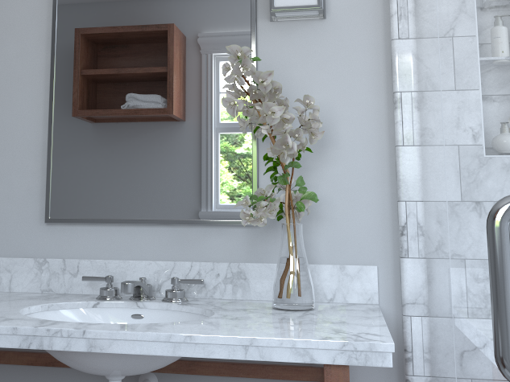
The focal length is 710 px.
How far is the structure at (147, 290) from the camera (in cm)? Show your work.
Opposite edges: (83, 280), (203, 283)
Physical size: about 36.2 cm
Size in the image = sqrt((203 - 83)^2 + (283 - 280)^2) = 120 px
Distance from the camera = focal length * physical size / size in the image = 710 * 36.2 / 120 = 214.2 cm
